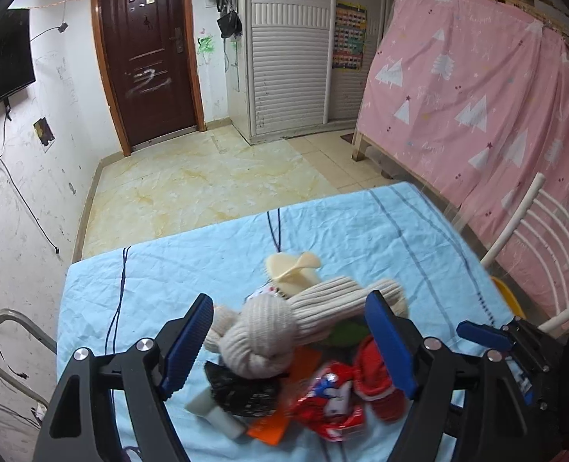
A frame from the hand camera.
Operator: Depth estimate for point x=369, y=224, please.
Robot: Roughly 12.2 in.
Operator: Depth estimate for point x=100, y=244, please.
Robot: Roughly 48.2 in.
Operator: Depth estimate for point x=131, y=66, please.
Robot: Roughly 56.7 in.
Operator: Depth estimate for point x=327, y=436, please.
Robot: Roughly 4.9 in.
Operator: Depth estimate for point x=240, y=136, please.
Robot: Roughly 82.0 in.
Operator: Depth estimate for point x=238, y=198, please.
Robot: Roughly 58.4 in.
